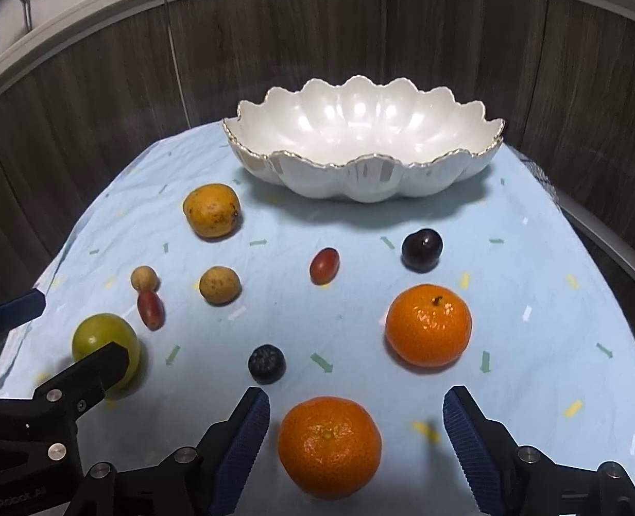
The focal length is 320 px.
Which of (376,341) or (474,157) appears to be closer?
(376,341)

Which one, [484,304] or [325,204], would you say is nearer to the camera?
[484,304]

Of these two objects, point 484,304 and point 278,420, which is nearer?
point 278,420

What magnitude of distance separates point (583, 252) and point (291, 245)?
25.0 cm

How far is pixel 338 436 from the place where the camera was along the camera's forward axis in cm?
10.7

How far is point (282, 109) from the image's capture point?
0.377 meters

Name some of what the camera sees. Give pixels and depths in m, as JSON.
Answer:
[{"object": "blueberry", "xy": [265, 363], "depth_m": 0.160}, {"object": "dark plum", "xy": [421, 248], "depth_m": 0.201}]

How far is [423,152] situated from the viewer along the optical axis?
340 millimetres

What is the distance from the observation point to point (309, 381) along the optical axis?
0.524 feet

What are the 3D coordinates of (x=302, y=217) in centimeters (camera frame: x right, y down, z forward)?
(-1.3, -3.5, 27.0)

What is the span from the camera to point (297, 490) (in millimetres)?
116

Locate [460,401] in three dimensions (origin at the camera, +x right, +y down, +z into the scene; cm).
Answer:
(4.5, 4.5, 8.6)

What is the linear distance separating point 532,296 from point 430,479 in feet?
0.471

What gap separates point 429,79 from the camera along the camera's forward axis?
20.97 inches

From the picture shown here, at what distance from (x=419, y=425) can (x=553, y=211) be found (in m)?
0.252

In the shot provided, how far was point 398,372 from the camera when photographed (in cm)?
15.7

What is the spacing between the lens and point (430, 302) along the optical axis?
14.8 centimetres

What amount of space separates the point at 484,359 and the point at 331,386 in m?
0.088
